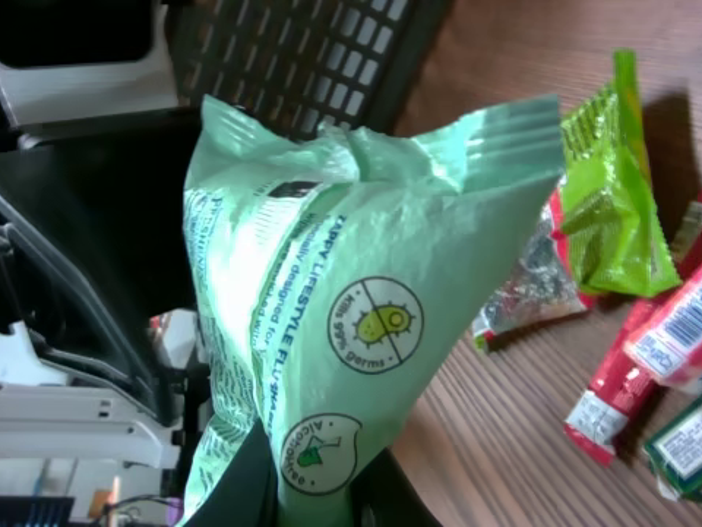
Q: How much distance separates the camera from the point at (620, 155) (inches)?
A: 10.6 inches.
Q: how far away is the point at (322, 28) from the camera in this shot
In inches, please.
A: 19.4 inches.
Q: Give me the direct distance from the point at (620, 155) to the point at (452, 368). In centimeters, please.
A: 19.7 centimeters.
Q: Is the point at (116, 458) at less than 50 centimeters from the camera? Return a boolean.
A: True
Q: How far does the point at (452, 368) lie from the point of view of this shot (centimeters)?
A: 38.7 centimeters.
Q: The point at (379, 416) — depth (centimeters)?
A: 6.6 centimeters.
